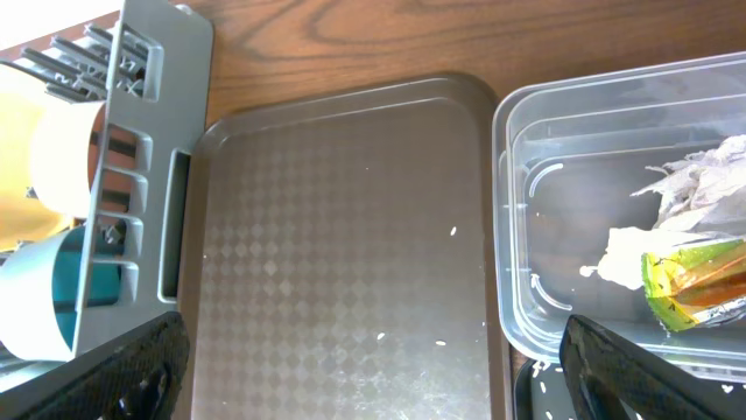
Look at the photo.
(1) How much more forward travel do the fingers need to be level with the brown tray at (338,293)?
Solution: 7.4 in.
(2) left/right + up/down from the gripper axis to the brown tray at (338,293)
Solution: 1.1 in left; 4.9 in down.
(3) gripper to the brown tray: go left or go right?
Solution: Left.
